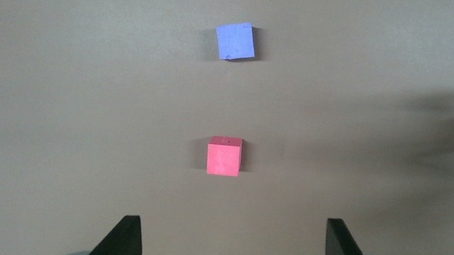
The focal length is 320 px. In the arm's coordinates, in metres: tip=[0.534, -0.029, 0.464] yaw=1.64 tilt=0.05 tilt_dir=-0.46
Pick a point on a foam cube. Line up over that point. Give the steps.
Foam cube: pixel (224, 150)
Where the gripper would land: (255, 116)
Error right in the picture ≈ -0.056 m
Error up in the picture ≈ -0.053 m
Picture right, in the arm's axes = (cos(yaw), sin(yaw)) = (cos(1.64), sin(1.64)) = (-0.069, 0.998)
Picture up, in the arm's axes = (-sin(yaw), cos(yaw)) = (-0.998, -0.069)
Move = error right · picture right + error up · picture up = -0.056 · (-0.069, 0.998) + (-0.053) · (-0.998, -0.069) = (0.057, -0.052) m
Goal = tip + move = (0.534, -0.029) + (0.057, -0.052) = (0.591, -0.081) m
Length of the move = √(0.057² + (-0.052)²) = 0.077 m
Lined up already (within 0.02 m)? 0.077 ≥ 0.02, so no
